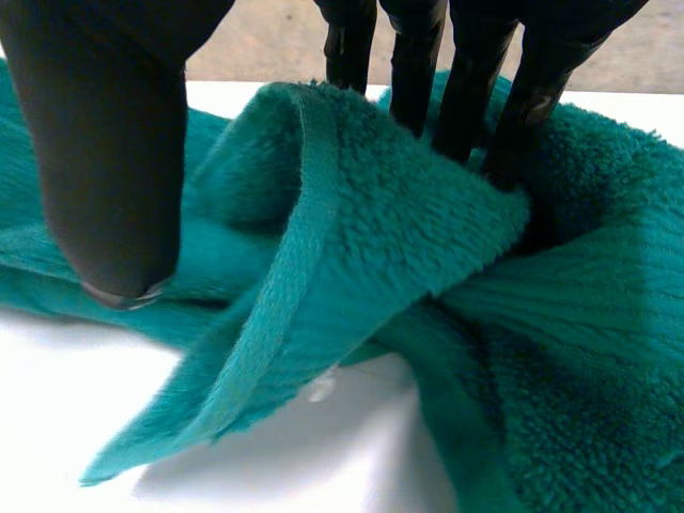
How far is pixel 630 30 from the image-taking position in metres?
0.495

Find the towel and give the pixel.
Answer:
(374,246)

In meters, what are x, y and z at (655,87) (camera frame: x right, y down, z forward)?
(0.388, -0.203, 0.510)

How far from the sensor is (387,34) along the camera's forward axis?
618 millimetres

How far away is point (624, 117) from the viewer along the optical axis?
435 mm

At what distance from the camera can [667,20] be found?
47.7cm

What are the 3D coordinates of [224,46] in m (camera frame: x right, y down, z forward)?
(-0.204, -0.371, 0.752)

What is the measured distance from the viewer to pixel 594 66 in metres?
0.526

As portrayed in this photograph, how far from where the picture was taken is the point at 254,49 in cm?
72.8

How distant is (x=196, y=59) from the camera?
0.792m

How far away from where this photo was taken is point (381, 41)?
625mm
